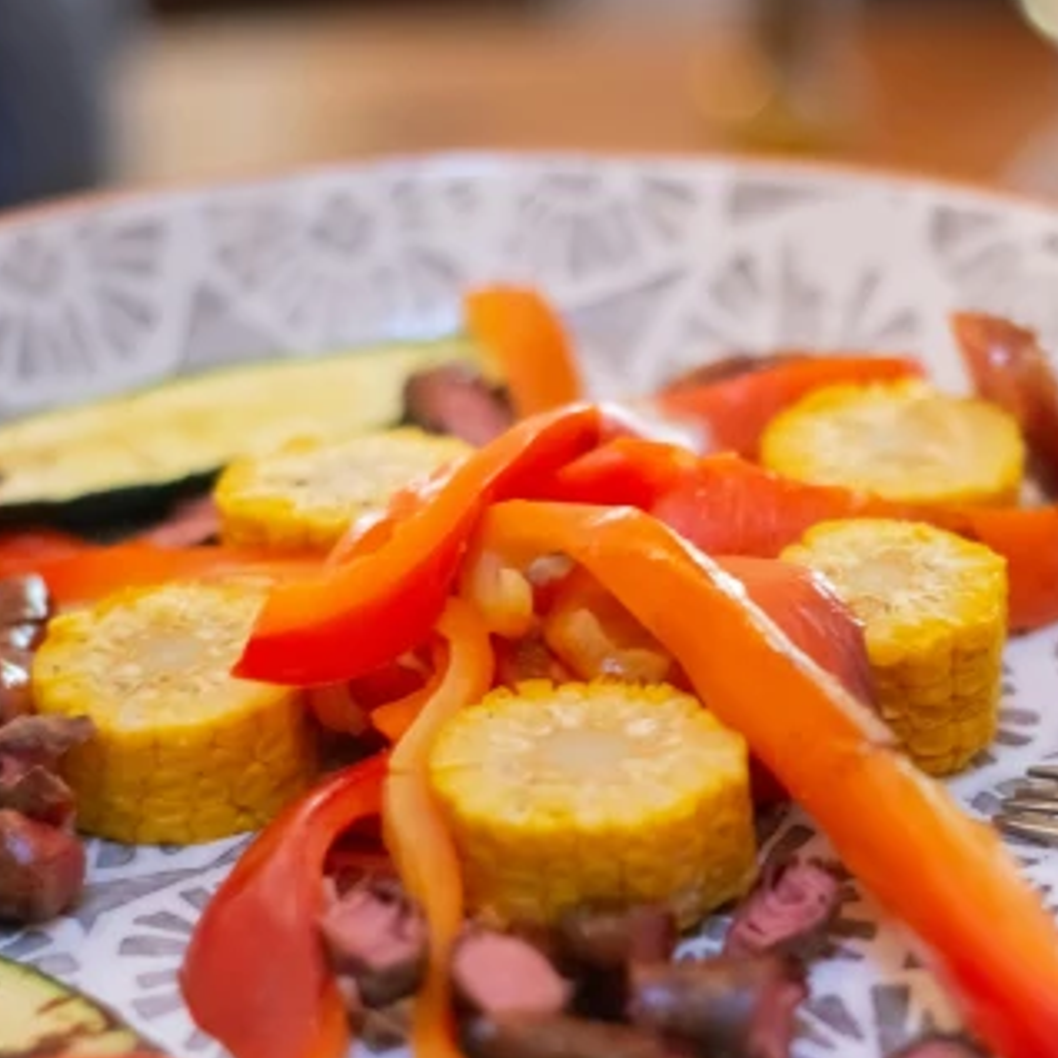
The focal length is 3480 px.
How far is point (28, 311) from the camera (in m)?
0.67
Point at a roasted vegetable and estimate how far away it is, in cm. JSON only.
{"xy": [889, 816], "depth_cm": 52.1}
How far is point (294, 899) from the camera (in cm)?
52.2
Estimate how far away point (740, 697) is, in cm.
53.9
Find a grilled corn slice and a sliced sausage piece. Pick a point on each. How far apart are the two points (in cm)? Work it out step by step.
Grilled corn slice: pixel (593, 803), depth ≈ 52.4 cm
Sliced sausage piece: pixel (567, 1046), depth ≈ 49.3 cm
Offset in the image plane ≈ 3.4 cm
Depth offset = 52.4 − 49.3 = 3.1 cm
Straight-line distance = √(offset in the image plane² + depth offset²) = √(3.4² + 3.1²) = 4.6 cm
